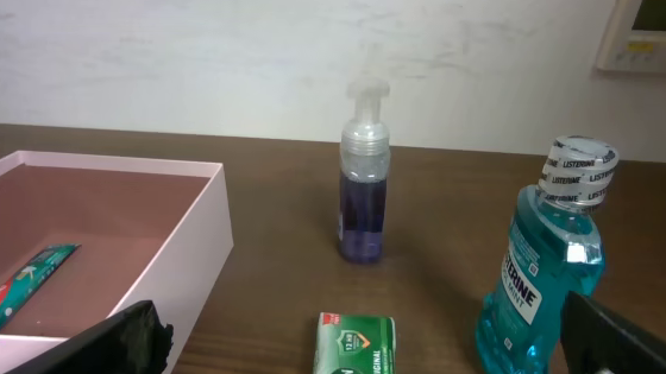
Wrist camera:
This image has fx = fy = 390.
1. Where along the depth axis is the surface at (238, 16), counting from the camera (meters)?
0.555
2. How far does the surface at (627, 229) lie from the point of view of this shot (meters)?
0.438
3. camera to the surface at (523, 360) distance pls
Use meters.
0.235
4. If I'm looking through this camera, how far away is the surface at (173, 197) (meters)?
0.365
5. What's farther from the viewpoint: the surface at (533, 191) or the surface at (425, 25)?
surface at (425, 25)
